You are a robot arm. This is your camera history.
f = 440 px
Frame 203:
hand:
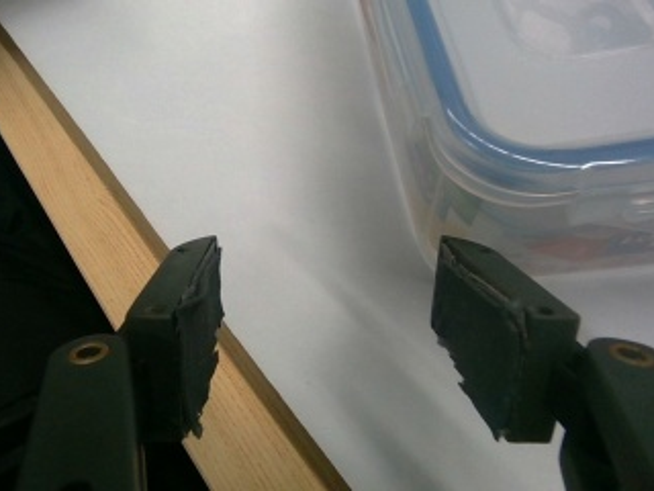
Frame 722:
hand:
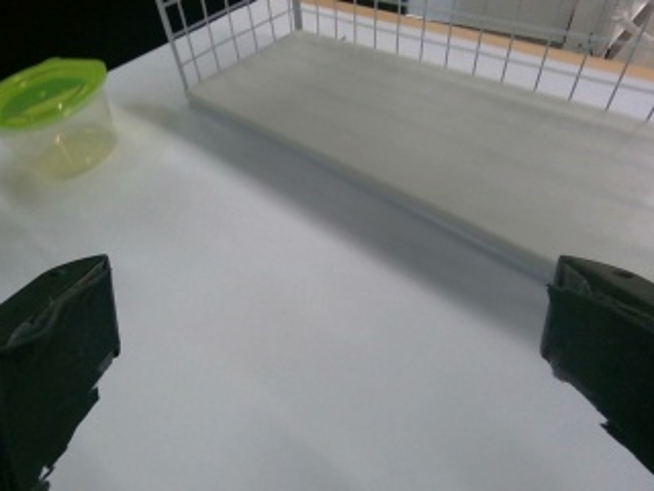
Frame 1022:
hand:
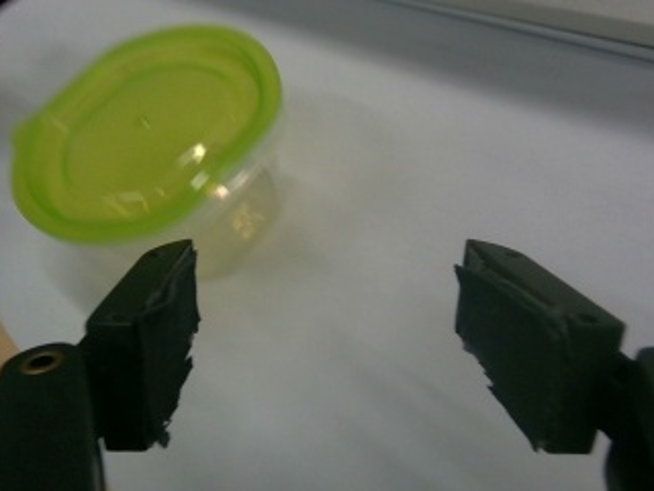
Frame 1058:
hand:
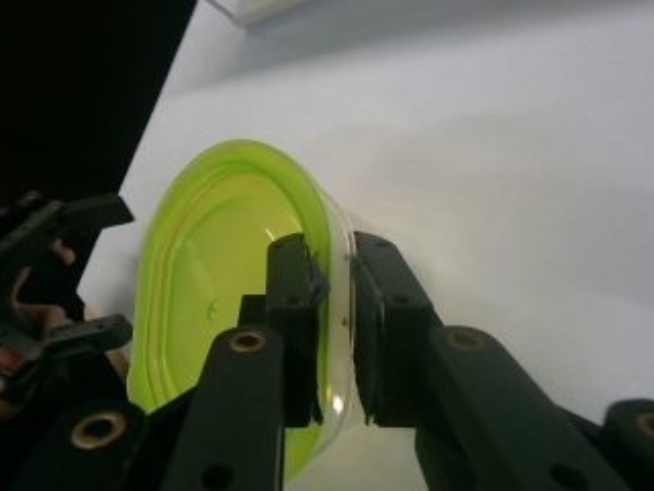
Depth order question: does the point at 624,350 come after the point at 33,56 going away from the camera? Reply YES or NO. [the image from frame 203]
NO

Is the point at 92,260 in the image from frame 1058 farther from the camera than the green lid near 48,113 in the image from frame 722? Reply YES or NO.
YES

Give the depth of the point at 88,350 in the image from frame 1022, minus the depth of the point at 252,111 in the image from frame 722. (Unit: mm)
-303 mm

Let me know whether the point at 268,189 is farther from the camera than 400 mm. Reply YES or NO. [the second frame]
NO

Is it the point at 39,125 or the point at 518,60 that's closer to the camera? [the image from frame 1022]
the point at 39,125

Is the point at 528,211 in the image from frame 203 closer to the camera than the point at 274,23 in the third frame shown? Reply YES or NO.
YES

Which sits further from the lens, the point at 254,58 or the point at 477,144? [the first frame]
the point at 254,58

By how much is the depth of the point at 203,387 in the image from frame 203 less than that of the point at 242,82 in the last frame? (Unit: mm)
226 mm

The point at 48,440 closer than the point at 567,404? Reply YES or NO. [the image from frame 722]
YES

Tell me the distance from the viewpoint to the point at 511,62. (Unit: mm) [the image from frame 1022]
about 218 mm

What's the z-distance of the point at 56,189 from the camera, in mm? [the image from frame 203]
about 197 mm

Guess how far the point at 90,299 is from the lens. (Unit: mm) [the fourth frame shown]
about 400 mm

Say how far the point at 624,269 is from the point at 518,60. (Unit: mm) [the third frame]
about 112 mm

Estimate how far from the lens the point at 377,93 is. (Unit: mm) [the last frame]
about 209 mm

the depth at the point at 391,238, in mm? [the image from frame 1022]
about 184 mm

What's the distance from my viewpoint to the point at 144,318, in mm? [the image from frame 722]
about 256 mm

